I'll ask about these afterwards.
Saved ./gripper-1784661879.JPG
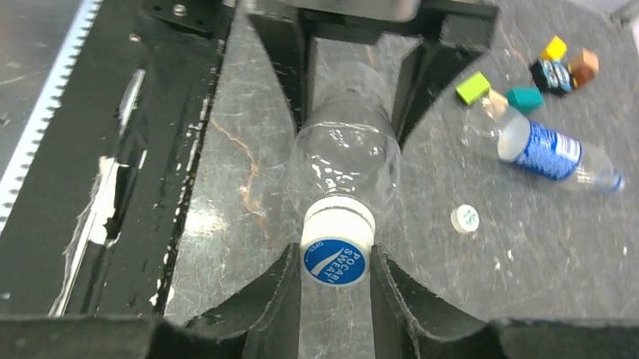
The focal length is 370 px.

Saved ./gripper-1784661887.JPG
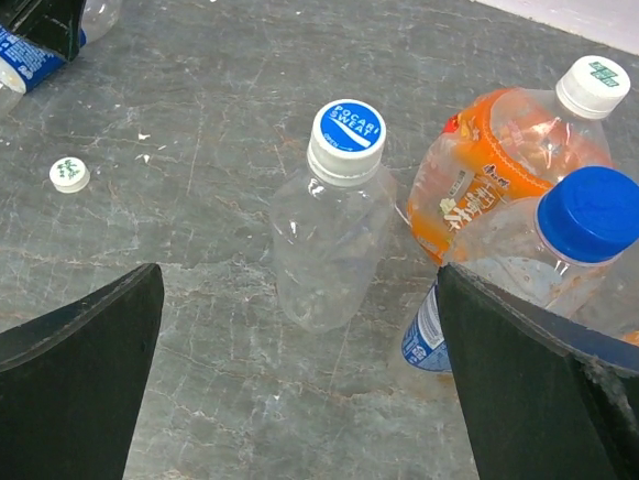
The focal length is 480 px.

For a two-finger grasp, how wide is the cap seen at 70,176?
Somewhere near 3.0 centimeters.

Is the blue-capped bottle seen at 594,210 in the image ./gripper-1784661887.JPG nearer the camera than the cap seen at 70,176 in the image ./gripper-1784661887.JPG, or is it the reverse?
The blue-capped bottle is closer.

